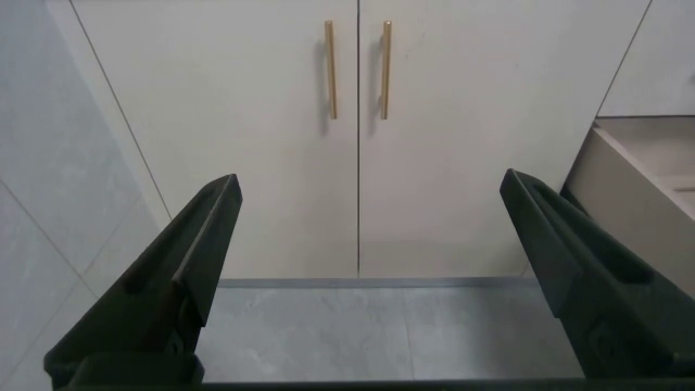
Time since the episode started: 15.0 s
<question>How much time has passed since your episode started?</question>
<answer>15.0 seconds</answer>
<question>How much greater is the camera distance to the surface at (371, 371) than to the double-door cabinet near (358, 129) (centimetres)?</question>
<answer>20.2 cm, approximately.</answer>
<question>please estimate depth for the surface at (158, 213)
Give it in centimetres.</question>
<answer>Looks like 75.2 cm.</answer>
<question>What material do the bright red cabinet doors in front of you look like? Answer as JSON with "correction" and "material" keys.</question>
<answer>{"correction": "The cabinet doors are white or off-white, not bright red.", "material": "unclear, but they have a smooth, plain surface"}</answer>
<question>depth check: the surface at (567, 358) beyond the surface at (608, 189)?</question>
<answer>yes</answer>
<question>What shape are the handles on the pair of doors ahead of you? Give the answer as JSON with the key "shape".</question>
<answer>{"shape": "long, thin straight bars"}</answer>
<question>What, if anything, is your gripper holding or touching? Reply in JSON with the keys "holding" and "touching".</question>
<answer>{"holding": null, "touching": null}</answer>
<question>Estimate how far from the lens the surface at (356, 332) is. Give it in centimetres.</question>
<answer>Approximately 90.9 cm.</answer>
